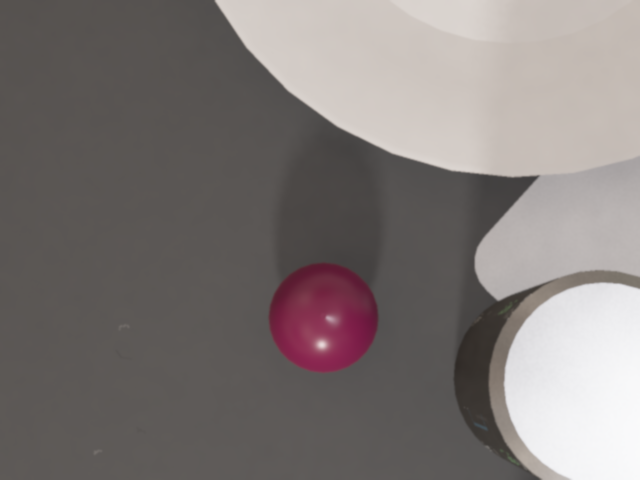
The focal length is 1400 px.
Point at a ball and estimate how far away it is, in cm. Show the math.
Pixel: (323, 317)
Endpoints: (285, 356), (361, 279)
Apparent size = √((361 - 285)² + (356 - 279)²) = 108 px
Physical size ≈ 3.8 cm
Depth = focal length · physical size / apparent size = 1400 · 3.8 / 108 = 49.3 cm
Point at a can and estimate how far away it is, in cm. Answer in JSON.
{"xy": [558, 377], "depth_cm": 40.3}
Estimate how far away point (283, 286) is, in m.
0.500
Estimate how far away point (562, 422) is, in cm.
40.2
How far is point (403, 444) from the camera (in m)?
0.523
